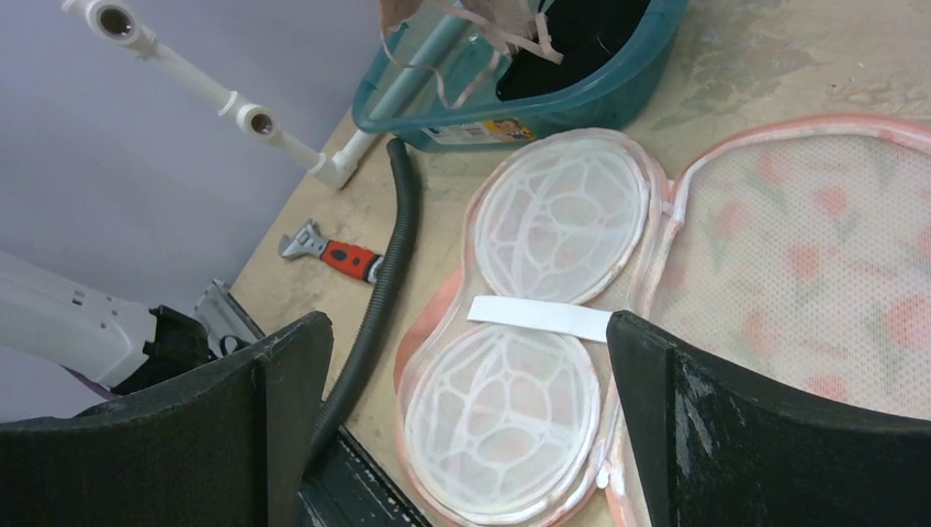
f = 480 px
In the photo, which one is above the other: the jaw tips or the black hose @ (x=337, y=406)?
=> The jaw tips.
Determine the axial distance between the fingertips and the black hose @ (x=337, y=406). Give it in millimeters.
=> 97 millimeters.
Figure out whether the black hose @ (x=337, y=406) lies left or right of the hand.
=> Left.
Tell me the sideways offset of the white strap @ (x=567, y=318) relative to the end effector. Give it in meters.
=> 0.069 meters right.
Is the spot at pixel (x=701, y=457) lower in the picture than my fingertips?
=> Yep.
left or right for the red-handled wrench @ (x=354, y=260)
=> Left.
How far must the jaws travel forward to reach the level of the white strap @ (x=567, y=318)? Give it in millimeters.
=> 108 millimeters.
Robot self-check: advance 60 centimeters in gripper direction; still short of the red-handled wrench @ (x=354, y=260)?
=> Nope.
